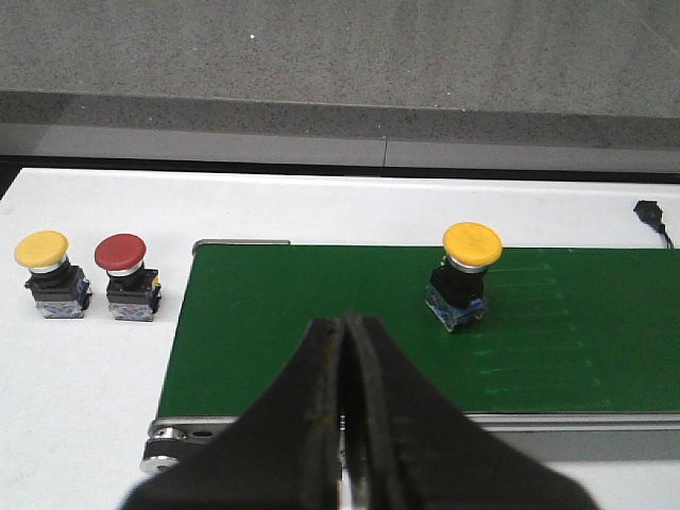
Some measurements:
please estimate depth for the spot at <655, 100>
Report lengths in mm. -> 585 mm
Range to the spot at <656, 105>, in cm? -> 57.7 cm
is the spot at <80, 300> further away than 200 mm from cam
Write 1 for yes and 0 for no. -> 1
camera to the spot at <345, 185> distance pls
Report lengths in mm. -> 603 mm
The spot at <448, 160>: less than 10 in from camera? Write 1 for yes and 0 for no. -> 0
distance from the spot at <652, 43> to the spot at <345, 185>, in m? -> 0.466 m
